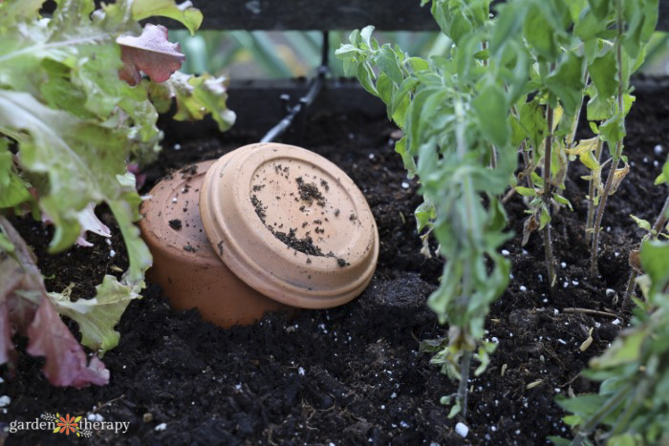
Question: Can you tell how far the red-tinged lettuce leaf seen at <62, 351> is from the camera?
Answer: 70.0 cm

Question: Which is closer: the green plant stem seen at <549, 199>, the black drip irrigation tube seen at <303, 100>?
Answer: the green plant stem

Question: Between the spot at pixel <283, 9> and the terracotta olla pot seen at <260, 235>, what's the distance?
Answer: 35.9 cm

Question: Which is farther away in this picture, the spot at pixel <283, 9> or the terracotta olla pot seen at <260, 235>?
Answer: the spot at pixel <283, 9>

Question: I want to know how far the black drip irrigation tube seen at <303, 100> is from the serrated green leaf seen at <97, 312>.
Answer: 36.2 cm

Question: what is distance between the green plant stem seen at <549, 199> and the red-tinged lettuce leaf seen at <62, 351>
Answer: 35.5 cm

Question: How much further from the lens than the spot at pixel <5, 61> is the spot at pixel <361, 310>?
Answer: 15.1 cm

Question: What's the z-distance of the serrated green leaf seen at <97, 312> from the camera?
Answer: 74.1 cm

